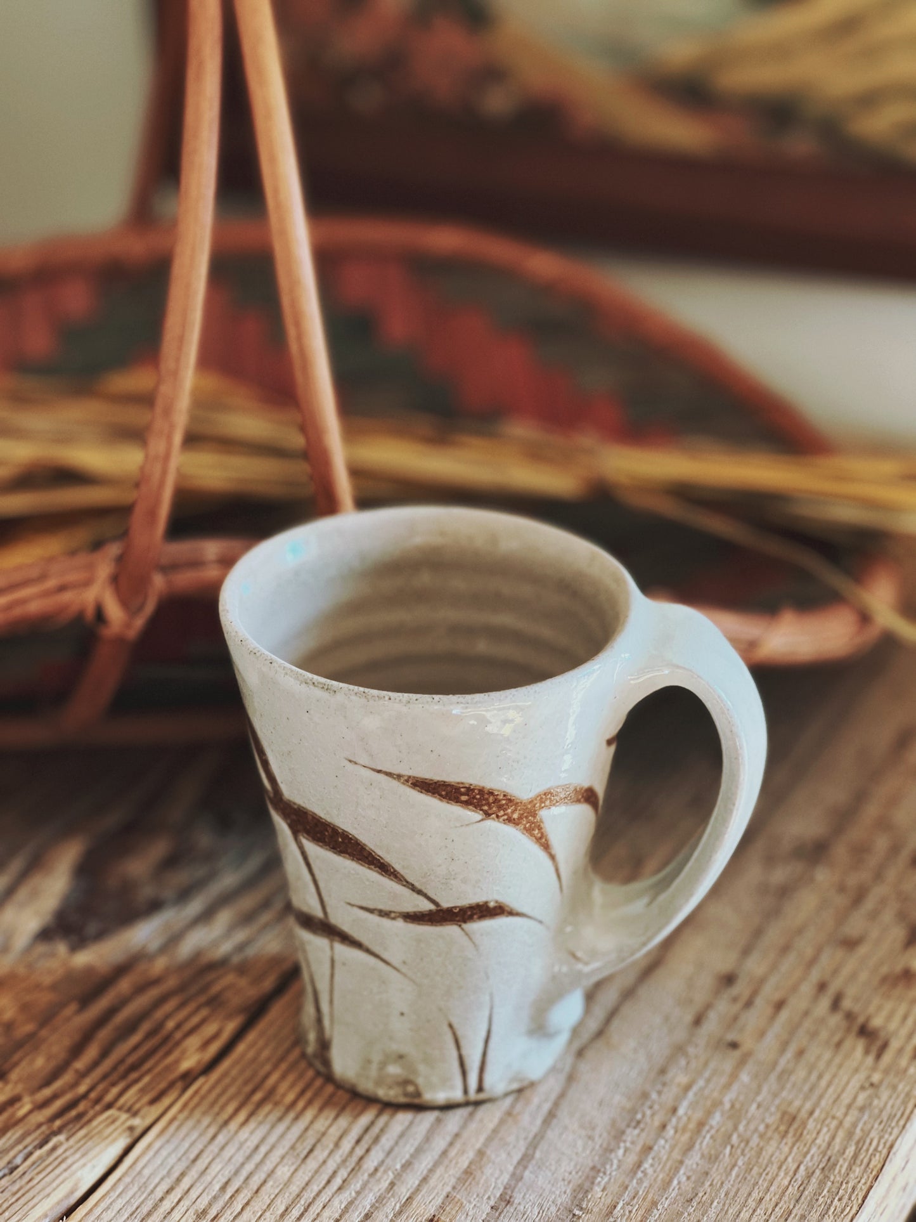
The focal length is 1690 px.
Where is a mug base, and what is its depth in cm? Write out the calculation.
Pixel: (412, 1089)
Edges: (312, 1067), (544, 1077)
Span in pixels = √((544 - 312)² + (1077 - 1067)²) = 232 px
Physical span ≈ 5.3 cm
Distance from the camera = focal length · physical span / span in pixels = 1690 · 5.3 / 232 = 38.6 cm
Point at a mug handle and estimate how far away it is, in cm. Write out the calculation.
Pixel: (705, 859)
Edges: (595, 980), (719, 632)
Span in pixels = √((719 - 595)² + (980 - 632)²) = 369 px
Physical span ≈ 7.9 cm
Distance from the camera = focal length · physical span / span in pixels = 1690 · 7.9 / 369 = 36.2 cm
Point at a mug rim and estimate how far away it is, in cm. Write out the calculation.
Pixel: (416, 699)
Edges: (219, 600), (629, 611)
Span in pixels = √((629 - 219)² + (611 - 600)²) = 410 px
Physical span ≈ 8.7 cm
Distance from the camera = focal length · physical span / span in pixels = 1690 · 8.7 / 410 = 35.9 cm
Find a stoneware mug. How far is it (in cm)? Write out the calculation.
Pixel: (464, 781)
Edges: (449, 507), (474, 1099)
Span in pixels = √((474 - 449)² + (1099 - 507)²) = 593 px
Physical span ≈ 12.9 cm
Distance from the camera = focal length · physical span / span in pixels = 1690 · 12.9 / 593 = 36.8 cm
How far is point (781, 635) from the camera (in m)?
0.448
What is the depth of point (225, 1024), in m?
0.411
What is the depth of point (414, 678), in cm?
42.2
